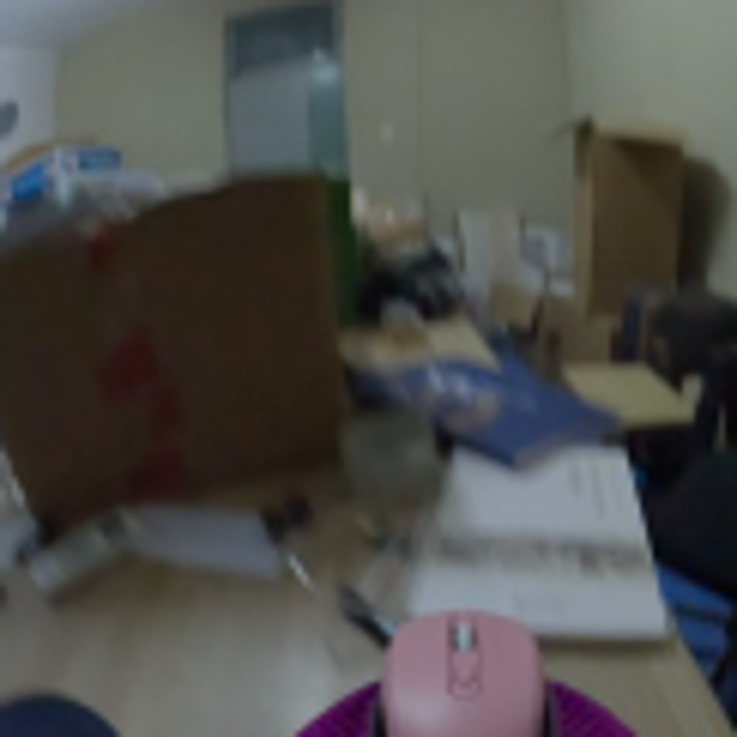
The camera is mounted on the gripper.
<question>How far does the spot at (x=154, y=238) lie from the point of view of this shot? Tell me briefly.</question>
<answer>The distance between the lens and the spot at (x=154, y=238) is 47 cm.</answer>
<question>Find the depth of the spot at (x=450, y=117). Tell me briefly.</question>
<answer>Relative to the camera, the spot at (x=450, y=117) sits at a depth of 340 cm.</answer>
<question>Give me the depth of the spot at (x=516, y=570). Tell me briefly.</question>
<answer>Relative to the camera, the spot at (x=516, y=570) sits at a depth of 35 cm.</answer>
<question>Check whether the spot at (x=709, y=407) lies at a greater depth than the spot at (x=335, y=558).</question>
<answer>yes</answer>
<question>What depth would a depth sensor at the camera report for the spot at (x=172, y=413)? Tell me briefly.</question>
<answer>The camera is separated from the spot at (x=172, y=413) by 52 cm.</answer>
